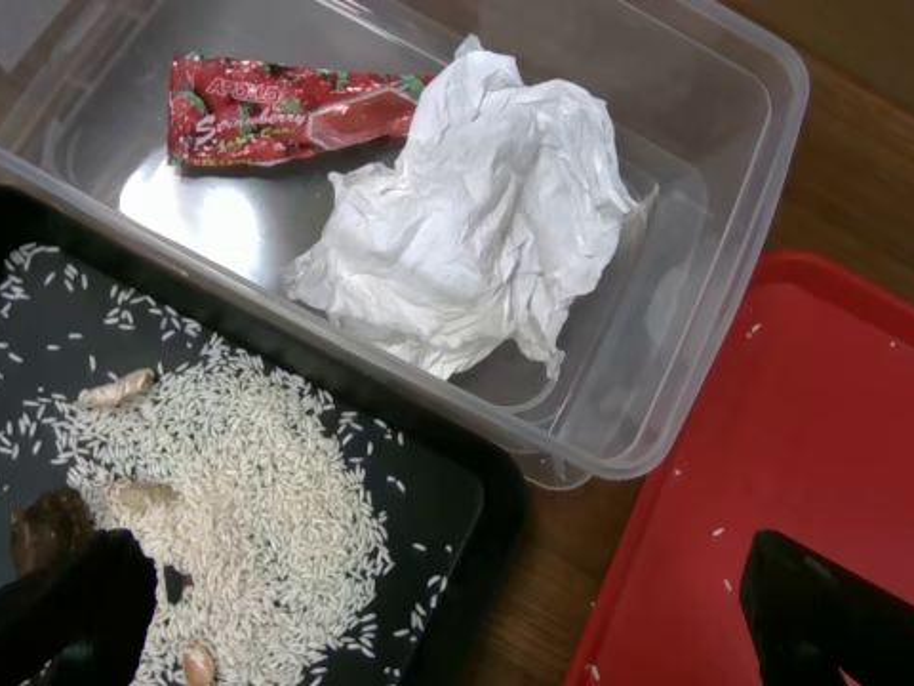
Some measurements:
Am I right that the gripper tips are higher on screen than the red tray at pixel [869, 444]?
No
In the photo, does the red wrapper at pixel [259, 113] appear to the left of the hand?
Yes
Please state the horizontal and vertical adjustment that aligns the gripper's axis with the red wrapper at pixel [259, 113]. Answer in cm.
Left by 9.2 cm and up by 4.1 cm
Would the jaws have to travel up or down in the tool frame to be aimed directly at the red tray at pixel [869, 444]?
Down
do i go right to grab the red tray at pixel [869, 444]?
Yes
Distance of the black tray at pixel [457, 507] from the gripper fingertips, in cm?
Approximately 19.6 cm
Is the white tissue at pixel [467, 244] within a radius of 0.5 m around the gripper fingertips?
Yes
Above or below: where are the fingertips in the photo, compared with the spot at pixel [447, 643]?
Above
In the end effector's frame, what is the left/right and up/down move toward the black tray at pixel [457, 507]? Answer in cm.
Right by 0.5 cm and down by 12.2 cm
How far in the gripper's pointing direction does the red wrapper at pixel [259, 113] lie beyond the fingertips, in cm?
Approximately 24.9 cm
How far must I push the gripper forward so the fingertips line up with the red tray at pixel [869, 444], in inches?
Approximately 7.6 in
